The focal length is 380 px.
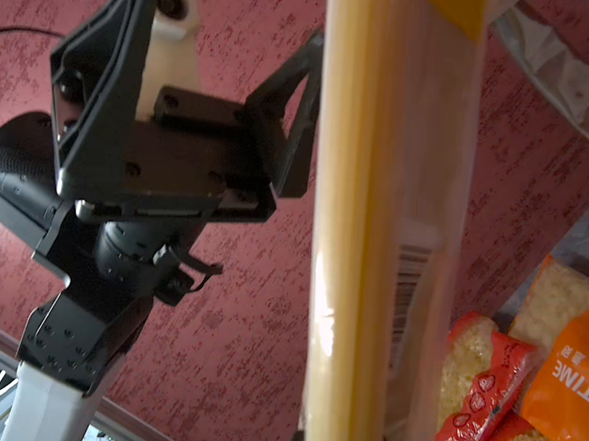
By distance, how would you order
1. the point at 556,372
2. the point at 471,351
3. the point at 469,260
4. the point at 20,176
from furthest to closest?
the point at 469,260
the point at 471,351
the point at 556,372
the point at 20,176

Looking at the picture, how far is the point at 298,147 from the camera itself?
19.8 centimetres

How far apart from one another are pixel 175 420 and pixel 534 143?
773 mm

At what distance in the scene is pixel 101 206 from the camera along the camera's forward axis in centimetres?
18.0

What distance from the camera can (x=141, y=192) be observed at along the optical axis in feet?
0.574

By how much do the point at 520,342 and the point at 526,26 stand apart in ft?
1.023

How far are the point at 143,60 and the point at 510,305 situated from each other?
0.584 meters

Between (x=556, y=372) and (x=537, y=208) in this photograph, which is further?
(x=537, y=208)

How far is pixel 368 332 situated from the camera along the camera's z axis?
0.196 ft

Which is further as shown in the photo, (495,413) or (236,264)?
(236,264)

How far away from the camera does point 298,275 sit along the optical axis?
0.642 metres

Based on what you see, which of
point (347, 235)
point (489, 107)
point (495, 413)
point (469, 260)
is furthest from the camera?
point (469, 260)

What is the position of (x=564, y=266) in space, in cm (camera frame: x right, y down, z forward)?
(34.3, 5.5, 44.2)

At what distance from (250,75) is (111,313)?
42.3 cm

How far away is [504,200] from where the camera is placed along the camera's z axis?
596 millimetres

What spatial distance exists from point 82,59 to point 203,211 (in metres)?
0.079

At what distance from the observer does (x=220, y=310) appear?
2.172 ft

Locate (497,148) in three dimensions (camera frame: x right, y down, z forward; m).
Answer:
(0.328, -0.107, 0.583)

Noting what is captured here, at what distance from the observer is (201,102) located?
0.223m

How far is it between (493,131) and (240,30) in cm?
41.5

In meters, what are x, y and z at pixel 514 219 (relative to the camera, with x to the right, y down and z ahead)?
(0.371, -0.001, 0.600)

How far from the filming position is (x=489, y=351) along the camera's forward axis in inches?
17.04
